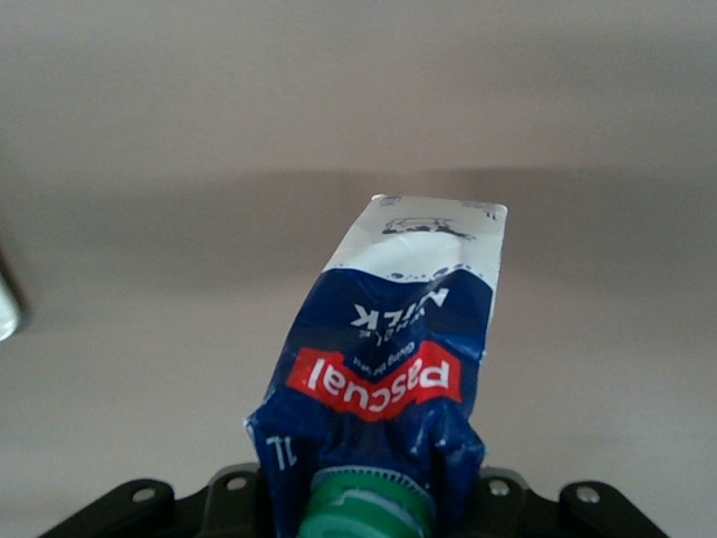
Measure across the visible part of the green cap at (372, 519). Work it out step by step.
Real size ~ 3.0 cm
Endpoints: (303, 519), (434, 519)
Apparent size = 434 - 303 = 131 px
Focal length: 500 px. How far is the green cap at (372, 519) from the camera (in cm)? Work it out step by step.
Depth = focal length * real size / apparent size = 500 * 3.0 / 131 = 11.5 cm
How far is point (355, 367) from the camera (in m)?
0.137
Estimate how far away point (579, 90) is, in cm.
33.4
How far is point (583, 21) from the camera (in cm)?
31.3
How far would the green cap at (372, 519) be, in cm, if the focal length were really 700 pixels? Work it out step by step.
Depth = focal length * real size / apparent size = 700 * 3.0 / 131 = 16.0 cm
